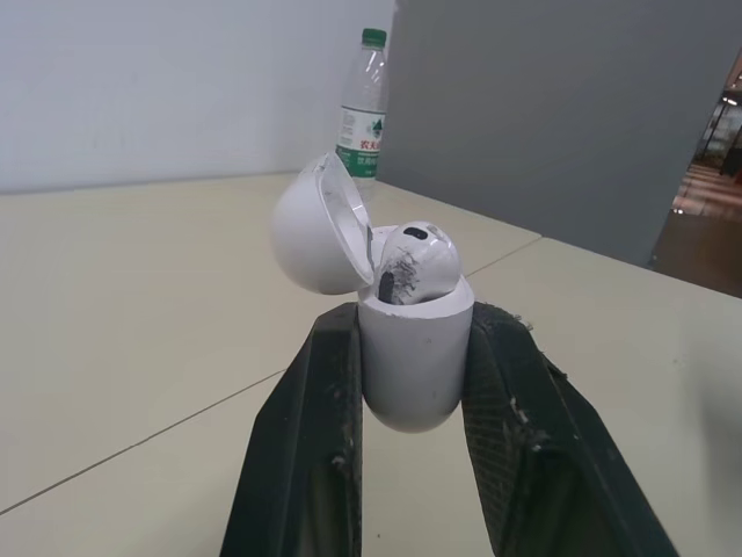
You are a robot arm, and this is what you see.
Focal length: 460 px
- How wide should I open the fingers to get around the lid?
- ~18 mm
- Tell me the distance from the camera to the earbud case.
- ~77 mm
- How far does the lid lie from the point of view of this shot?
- ~73 mm
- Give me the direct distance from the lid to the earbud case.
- ~29 mm
